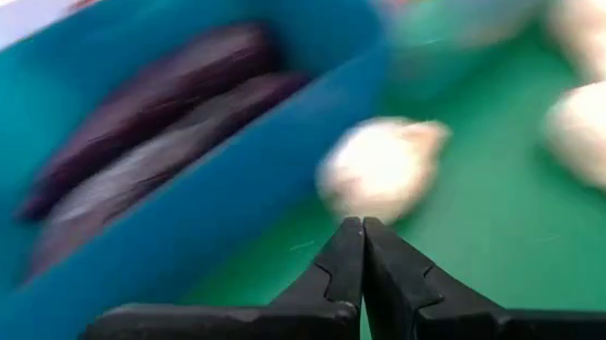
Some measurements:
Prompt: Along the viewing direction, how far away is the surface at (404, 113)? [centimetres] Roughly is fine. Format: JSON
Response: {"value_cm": 19}

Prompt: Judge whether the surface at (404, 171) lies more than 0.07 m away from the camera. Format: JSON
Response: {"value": true}

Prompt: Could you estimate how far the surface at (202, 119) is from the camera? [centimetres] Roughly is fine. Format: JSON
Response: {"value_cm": 18}

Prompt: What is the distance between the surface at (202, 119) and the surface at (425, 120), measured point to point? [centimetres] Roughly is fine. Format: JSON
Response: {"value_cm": 11}

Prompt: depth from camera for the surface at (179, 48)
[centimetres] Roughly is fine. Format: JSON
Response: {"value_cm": 21}

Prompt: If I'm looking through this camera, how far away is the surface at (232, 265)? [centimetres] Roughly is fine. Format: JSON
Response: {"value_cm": 16}

